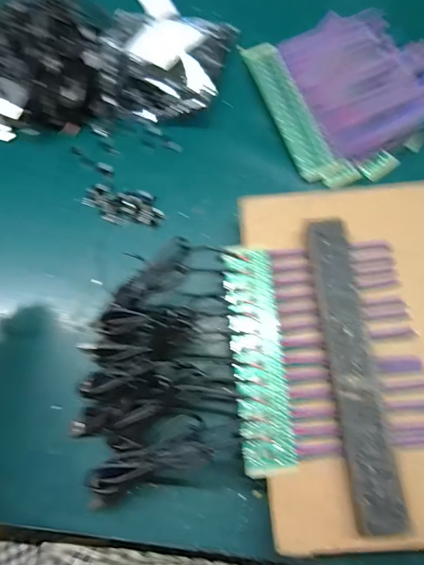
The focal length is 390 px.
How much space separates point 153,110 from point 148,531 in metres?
0.383

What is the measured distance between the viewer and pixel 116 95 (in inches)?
16.37

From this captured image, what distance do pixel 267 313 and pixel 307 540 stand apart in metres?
0.147

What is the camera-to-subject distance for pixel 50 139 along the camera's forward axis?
0.404 metres

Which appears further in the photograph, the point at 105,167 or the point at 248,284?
the point at 105,167

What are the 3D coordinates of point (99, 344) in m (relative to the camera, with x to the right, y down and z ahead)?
(-0.087, 0.049, 0.307)

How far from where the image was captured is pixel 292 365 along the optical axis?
0.923ft

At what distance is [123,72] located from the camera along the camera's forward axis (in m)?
0.421

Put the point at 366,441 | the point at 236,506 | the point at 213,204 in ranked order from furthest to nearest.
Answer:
the point at 213,204
the point at 236,506
the point at 366,441

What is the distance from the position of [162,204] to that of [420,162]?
0.823 ft

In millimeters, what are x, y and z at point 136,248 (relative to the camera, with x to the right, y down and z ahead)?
(-69, -31, 360)

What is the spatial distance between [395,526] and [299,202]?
0.233 meters

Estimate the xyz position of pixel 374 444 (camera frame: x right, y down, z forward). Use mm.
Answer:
(101, 100, 245)

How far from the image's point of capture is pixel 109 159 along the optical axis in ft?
1.303

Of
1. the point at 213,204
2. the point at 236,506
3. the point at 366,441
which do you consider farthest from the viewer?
the point at 213,204

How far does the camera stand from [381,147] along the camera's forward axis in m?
0.374

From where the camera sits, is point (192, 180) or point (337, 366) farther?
point (192, 180)

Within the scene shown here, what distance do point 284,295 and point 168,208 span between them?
14.7 cm

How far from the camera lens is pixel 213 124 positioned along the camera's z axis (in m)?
0.404

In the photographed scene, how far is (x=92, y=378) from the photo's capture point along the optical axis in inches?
12.20

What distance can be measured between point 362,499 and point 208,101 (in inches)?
14.57

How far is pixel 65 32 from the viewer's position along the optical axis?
378 millimetres

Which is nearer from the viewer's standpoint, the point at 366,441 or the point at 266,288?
the point at 366,441
